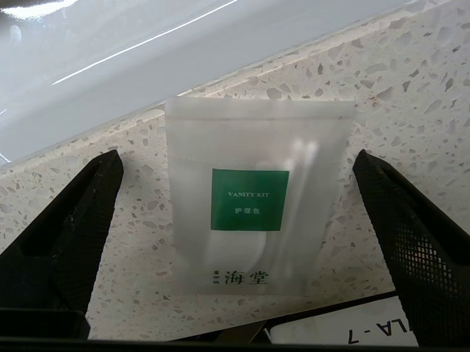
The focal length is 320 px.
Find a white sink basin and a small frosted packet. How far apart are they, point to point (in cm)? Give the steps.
White sink basin: pixel (21, 63), depth ≈ 24.0 cm
Small frosted packet: pixel (253, 196), depth ≈ 13.2 cm
Gap in the image plane ≈ 18.7 cm
Depth gap = 24.0 - 13.2 = 10.8 cm
Straight-line distance = √(gap in the image plane² + depth gap²) = √(18.7² + 10.8²) = 21.6 cm
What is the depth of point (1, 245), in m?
0.16
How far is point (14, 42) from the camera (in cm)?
23.5
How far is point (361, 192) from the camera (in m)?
0.12
